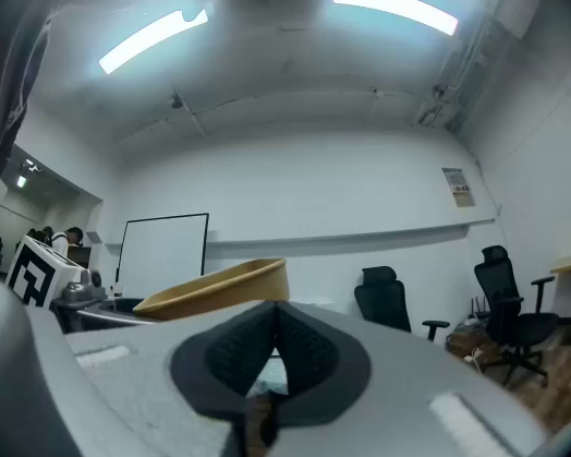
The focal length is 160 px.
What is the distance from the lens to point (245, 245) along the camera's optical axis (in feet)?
5.449

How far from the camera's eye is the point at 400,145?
5.763ft

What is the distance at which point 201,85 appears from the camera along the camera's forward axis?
139.7cm

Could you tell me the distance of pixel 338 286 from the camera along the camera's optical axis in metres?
1.492

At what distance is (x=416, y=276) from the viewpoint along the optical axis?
1.441m

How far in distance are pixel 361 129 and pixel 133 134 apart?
10.800 ft

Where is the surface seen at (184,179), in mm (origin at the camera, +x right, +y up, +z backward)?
(-1270, 613, -1806)

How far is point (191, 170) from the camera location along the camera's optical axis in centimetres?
183.6

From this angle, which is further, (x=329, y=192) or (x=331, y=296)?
(x=329, y=192)

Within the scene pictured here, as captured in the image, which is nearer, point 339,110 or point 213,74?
point 213,74

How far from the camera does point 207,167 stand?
1830mm

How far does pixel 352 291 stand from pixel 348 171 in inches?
48.55

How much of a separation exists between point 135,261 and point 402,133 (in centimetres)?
366.6

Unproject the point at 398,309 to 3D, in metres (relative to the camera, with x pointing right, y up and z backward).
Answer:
(0.991, -0.713, -1.224)

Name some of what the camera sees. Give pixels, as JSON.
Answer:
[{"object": "container", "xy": [216, 287]}]

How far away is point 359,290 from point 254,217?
1173 millimetres

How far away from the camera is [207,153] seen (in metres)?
1.900
